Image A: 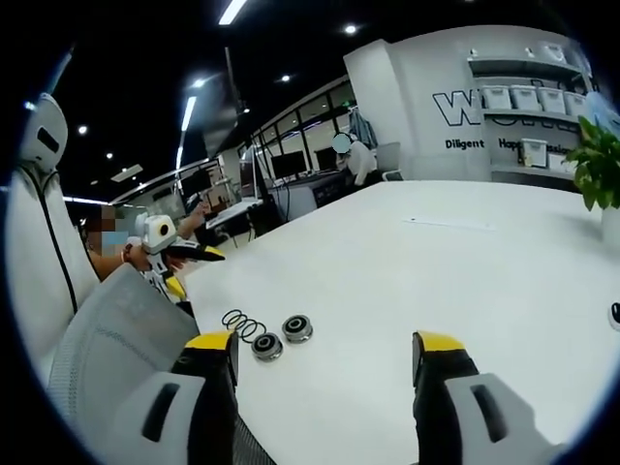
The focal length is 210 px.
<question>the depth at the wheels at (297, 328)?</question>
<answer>It's about 0.258 m away.</answer>
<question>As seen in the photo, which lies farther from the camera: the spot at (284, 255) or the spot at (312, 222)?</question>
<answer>The spot at (312, 222), by depth.</answer>
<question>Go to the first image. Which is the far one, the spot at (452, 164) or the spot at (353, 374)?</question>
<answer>The spot at (452, 164), by depth.</answer>
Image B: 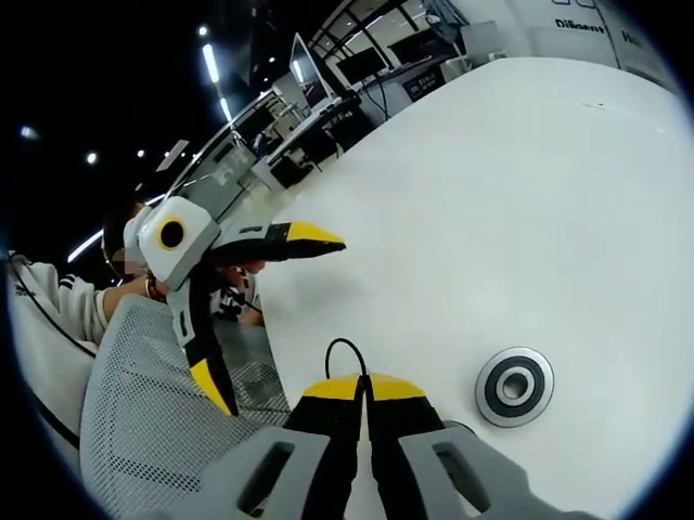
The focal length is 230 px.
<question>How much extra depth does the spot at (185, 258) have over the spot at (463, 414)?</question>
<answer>Approximately 0.064 m.</answer>
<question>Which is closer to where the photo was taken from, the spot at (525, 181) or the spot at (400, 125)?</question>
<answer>Pretty sure it's the spot at (525, 181).</answer>
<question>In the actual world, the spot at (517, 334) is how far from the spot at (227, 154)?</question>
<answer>I'd say 5.498 m.</answer>
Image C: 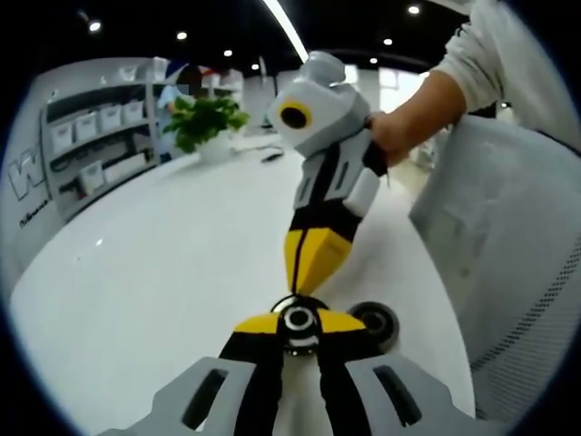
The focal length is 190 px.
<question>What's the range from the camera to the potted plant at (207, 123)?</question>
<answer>It's about 0.611 m away.</answer>
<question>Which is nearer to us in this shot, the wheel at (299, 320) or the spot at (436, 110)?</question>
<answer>Pretty sure it's the wheel at (299, 320).</answer>
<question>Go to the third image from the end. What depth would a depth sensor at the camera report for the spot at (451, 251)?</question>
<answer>The camera is 0.350 m from the spot at (451, 251).</answer>
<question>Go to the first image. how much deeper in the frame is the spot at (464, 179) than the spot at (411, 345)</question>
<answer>0.755 m more distance.</answer>
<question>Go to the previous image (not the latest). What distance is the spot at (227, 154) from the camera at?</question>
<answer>4.031 m or so.</answer>
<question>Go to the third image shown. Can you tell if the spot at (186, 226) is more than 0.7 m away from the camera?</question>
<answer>No</answer>
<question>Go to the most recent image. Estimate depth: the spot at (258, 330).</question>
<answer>It's about 0.083 m away.</answer>
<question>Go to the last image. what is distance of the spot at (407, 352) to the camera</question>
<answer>0.099 m, roughly.</answer>
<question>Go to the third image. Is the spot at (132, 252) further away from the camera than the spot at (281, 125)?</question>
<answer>Yes</answer>
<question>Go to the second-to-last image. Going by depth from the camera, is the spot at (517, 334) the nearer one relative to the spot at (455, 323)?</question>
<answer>Yes</answer>
